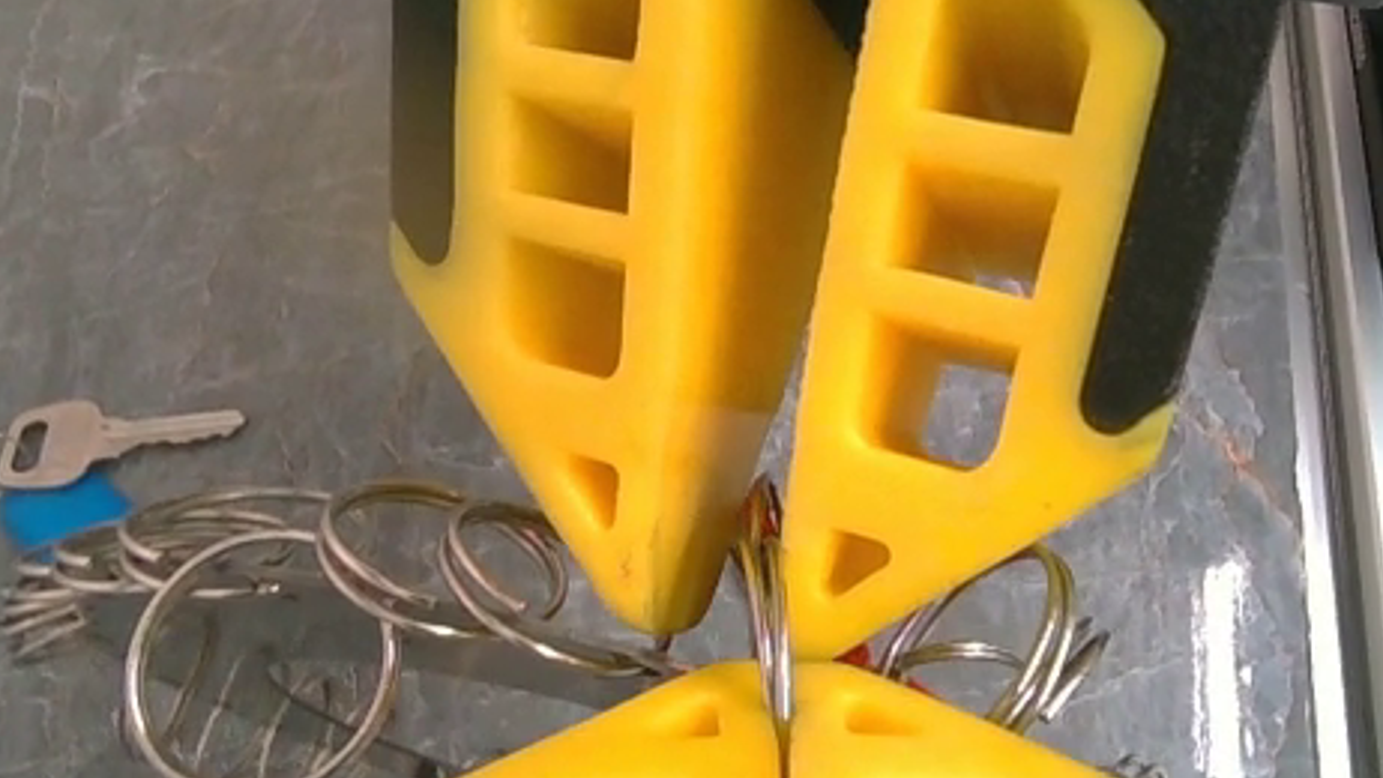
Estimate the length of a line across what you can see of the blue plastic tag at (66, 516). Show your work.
Real size ≈ 2.8 cm
Opposite edges: (4, 531), (129, 501)
Apparent size = √((129 − 4)² + (531 − 501)²) = 129 px
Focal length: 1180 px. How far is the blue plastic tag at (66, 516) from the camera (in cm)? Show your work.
Distance = focal length × real size / apparent size = 1180 × 2.8 / 129 = 25.6 cm
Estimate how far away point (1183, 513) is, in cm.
27.9
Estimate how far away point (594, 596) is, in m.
0.263
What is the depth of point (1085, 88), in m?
0.075
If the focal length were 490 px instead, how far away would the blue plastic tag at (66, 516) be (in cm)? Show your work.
Distance = focal length × real size / apparent size = 490 × 2.8 / 129 = 10.6 cm
